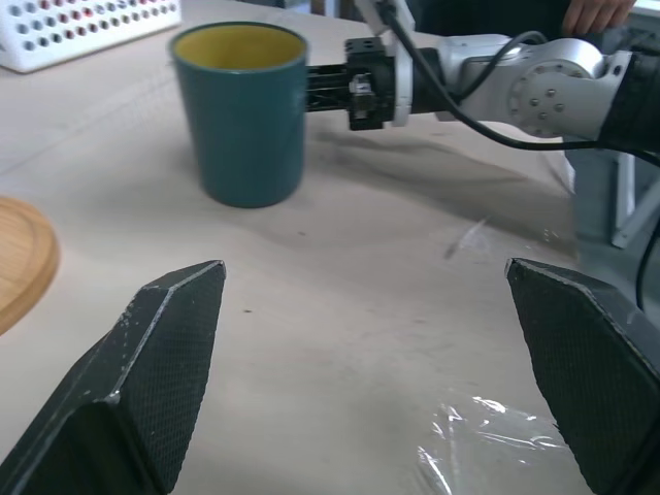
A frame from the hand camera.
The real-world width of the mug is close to 7.0 centimetres.
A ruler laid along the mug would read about 11.8 centimetres.
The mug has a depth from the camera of 23.1 centimetres.
